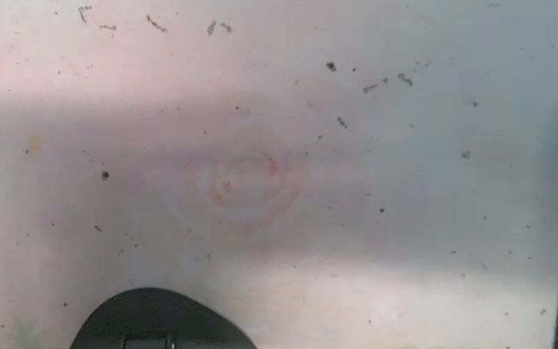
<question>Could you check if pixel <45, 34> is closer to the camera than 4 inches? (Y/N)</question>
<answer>N.</answer>
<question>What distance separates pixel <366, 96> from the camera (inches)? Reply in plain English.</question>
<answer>The depth is 7.5 inches.</answer>
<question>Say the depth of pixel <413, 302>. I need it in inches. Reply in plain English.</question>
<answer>Approximately 7.2 inches.</answer>
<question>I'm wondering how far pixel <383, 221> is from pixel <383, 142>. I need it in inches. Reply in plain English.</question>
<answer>Straight line: 1.1 inches.</answer>
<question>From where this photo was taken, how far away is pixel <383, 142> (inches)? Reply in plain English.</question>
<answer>It's roughly 7.5 inches from the lens.</answer>
